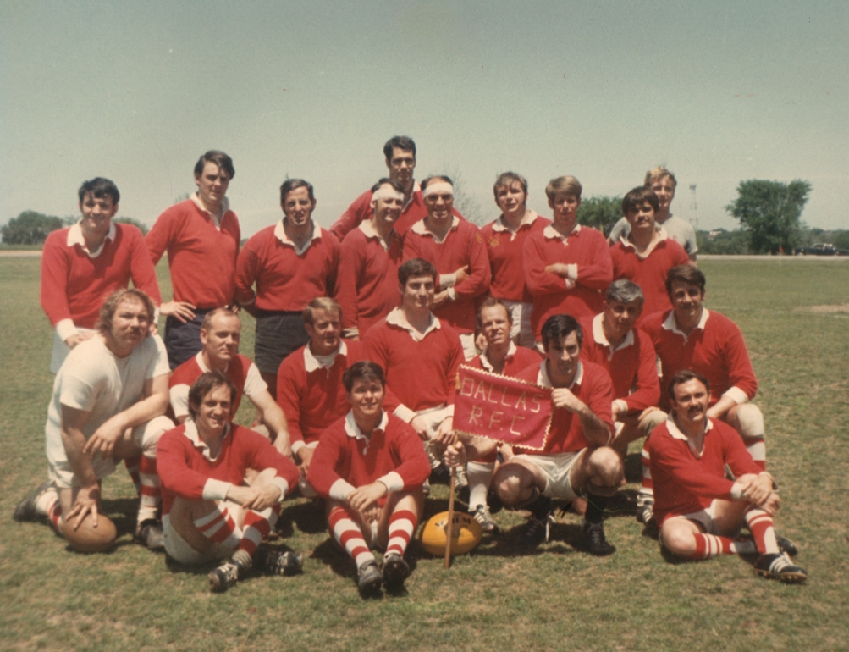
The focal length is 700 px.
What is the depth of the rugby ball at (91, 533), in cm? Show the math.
Opposite edges: (61, 533), (116, 533)
Physical size: about 37.3 cm
Apparent size = 116 - 61 = 55 px
Depth = focal length * physical size / apparent size = 700 * 37.3 / 55 = 474.7 cm
